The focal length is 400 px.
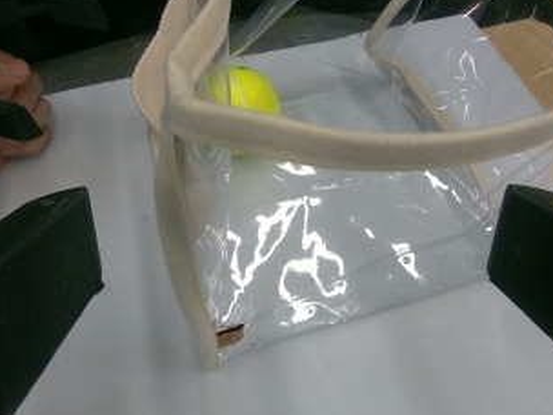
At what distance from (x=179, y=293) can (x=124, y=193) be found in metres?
0.19

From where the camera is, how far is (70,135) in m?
0.34

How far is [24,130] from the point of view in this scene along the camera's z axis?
8.11 inches

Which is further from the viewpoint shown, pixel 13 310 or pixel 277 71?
pixel 277 71

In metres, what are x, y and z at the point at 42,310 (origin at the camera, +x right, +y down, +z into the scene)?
(-0.041, 0.018, 0.067)

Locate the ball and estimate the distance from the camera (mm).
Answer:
[248, 88], 292 mm

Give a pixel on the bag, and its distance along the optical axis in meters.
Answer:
(317, 235), 0.306 meters

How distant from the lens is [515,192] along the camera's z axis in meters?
0.08

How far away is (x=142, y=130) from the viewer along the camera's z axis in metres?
0.34

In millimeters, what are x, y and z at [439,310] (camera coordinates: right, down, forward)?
(114, 72, 281)

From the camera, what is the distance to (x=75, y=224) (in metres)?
0.08

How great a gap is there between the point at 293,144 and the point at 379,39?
0.934 ft

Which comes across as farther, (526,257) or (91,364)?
(91,364)

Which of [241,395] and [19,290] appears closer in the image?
[19,290]

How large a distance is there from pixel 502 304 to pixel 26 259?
0.997 ft

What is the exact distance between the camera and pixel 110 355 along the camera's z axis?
0.26m

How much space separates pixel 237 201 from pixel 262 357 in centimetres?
12.3

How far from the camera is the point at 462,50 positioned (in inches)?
16.00

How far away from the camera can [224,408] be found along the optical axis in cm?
24.9
